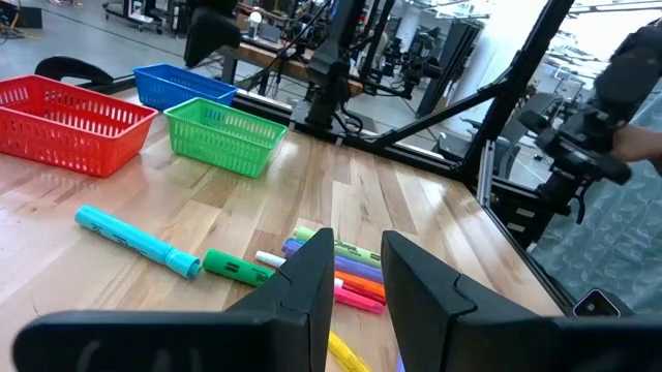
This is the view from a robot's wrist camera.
Which direction word would guide someone correctly about where the blue marker located at <97, 221> is relative to the light green marker located at <348, 251>, right or left?
left
If the image were flipped only top to bottom, which side of the blue marker located at <97, 221> would the light green marker located at <348, 251> be on, right or left?
right
